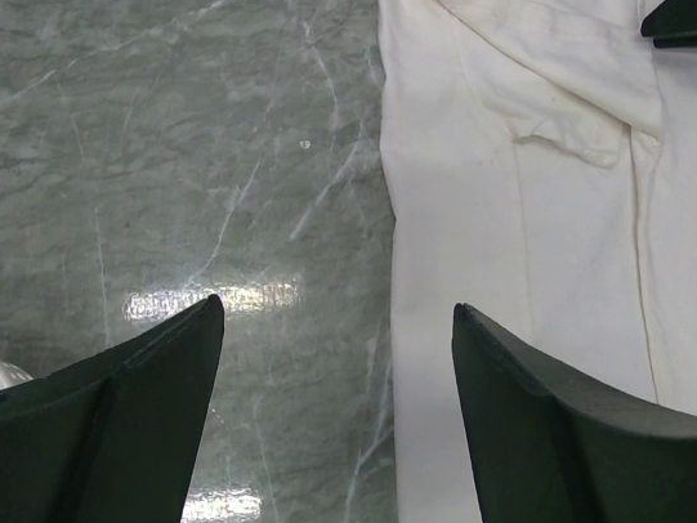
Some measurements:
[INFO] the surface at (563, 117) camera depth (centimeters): 35.7
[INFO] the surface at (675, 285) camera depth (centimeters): 35.4
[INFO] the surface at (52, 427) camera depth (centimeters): 6.8
